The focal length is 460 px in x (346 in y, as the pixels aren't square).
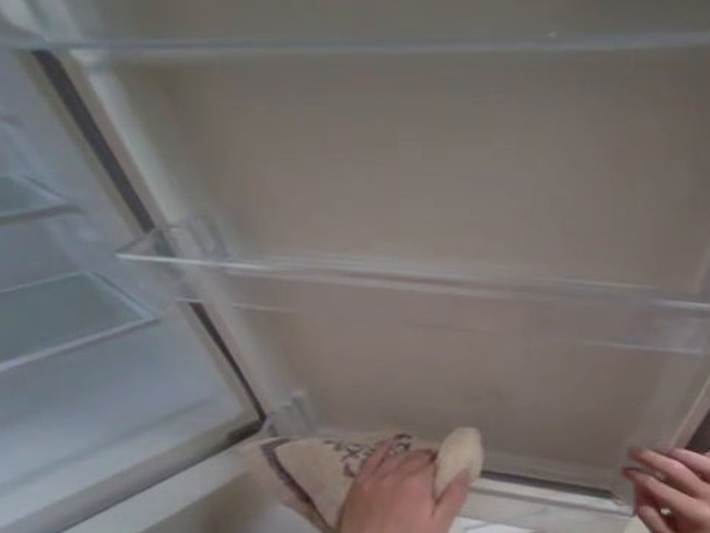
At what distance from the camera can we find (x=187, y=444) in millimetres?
634

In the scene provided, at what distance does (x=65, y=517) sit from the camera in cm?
56.4

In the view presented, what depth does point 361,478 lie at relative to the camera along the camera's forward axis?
37.0 cm

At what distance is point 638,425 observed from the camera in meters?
0.352

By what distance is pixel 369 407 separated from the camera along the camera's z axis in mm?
494

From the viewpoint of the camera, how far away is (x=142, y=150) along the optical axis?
0.370 metres

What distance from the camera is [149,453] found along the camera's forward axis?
0.621m

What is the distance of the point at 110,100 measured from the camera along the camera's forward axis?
1.144ft
